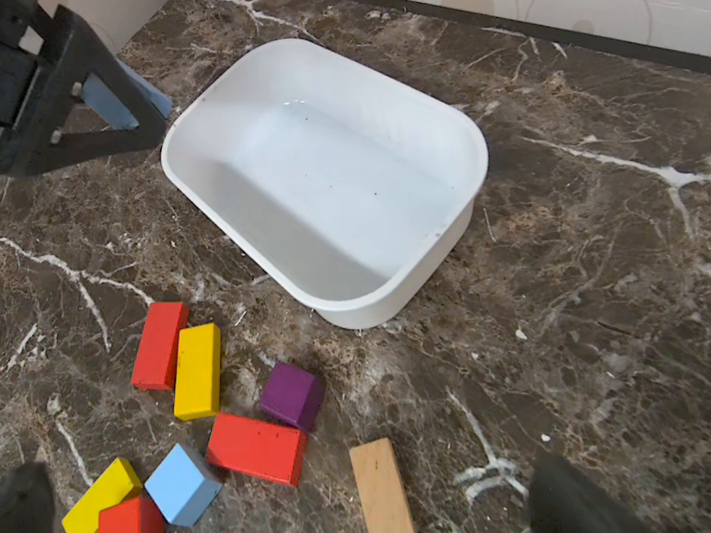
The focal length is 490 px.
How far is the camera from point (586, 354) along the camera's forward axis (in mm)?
322

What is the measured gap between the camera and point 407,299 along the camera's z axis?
1.126ft

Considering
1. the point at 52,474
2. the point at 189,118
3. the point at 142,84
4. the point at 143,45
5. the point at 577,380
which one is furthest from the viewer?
the point at 143,45

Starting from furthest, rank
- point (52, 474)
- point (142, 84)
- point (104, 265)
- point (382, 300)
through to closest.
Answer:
point (104, 265) → point (52, 474) → point (382, 300) → point (142, 84)

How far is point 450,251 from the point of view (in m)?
0.37

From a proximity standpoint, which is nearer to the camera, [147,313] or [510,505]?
[510,505]

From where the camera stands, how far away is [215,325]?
0.38 m

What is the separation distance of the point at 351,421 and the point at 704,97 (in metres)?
0.33

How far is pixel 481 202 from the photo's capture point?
0.38 m

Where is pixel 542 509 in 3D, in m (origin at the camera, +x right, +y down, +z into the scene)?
(0.033, 0.041, 0.102)

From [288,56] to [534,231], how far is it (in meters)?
0.24

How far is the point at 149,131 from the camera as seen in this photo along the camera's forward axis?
228mm

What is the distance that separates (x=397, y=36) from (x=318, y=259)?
243mm

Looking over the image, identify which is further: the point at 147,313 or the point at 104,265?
the point at 104,265

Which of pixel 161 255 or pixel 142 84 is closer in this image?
pixel 142 84

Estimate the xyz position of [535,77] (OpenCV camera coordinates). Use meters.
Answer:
(0.149, -0.151, 0.421)

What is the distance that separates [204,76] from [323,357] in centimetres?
34.2

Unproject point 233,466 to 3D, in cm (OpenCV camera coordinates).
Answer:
(-8.0, 11.6, 31.5)

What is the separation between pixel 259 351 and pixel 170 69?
1.184ft

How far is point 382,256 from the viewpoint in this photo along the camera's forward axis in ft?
1.22

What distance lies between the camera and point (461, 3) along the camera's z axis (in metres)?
0.50

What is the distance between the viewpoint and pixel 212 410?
0.34 meters

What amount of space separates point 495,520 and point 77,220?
42.7 centimetres
